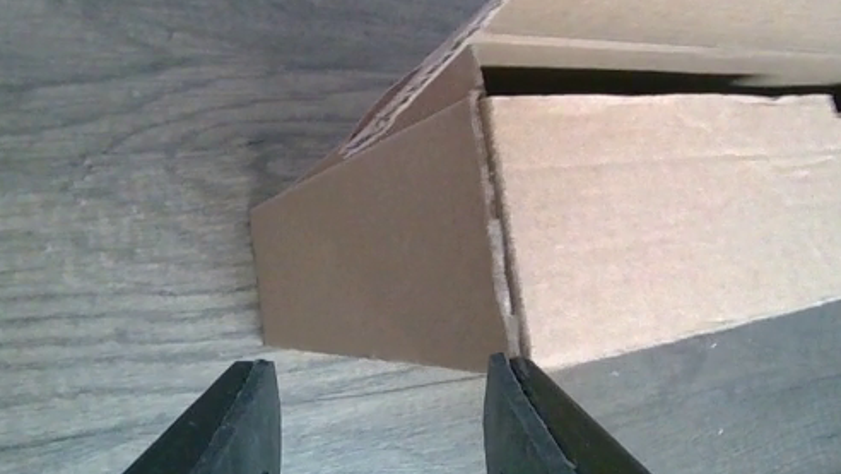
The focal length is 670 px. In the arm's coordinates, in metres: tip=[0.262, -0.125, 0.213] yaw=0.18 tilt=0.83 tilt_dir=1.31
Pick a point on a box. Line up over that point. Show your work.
Box: at (658, 148)
Spot straight below the gripper: (170, 371)
Error right in the picture ≈ 0.087 m
Error up in the picture ≈ 0.055 m
Picture right, in the arm's axes = (cos(yaw), sin(yaw)) = (cos(0.18), sin(0.18)) = (0.984, 0.179)
Picture up, in the arm's axes = (-sin(yaw), cos(yaw)) = (-0.179, 0.984)
Move = error right × picture right + error up × picture up = 0.087 × (0.984, 0.179) + 0.055 × (-0.179, 0.984) = (0.076, 0.070) m
Target = tip + move = (0.262, -0.125) + (0.076, 0.070) = (0.338, -0.055) m
Distance to move = √(0.076² + 0.070²) = 0.103 m
Lined up already (within 0.02 m)? 0.103 ≥ 0.02, so no
